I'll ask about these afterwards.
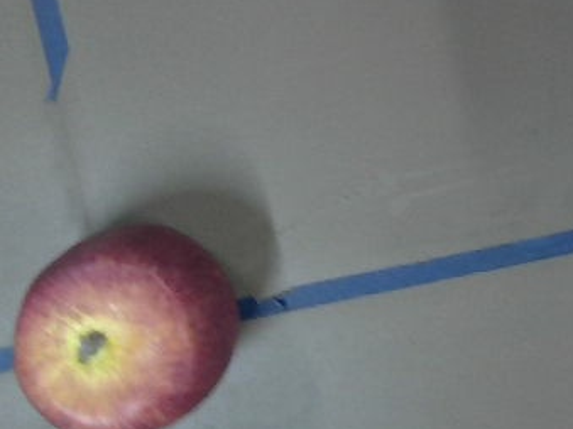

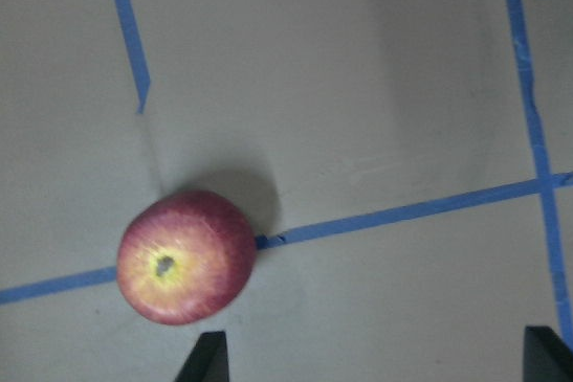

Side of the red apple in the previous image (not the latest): left.
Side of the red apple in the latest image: left.
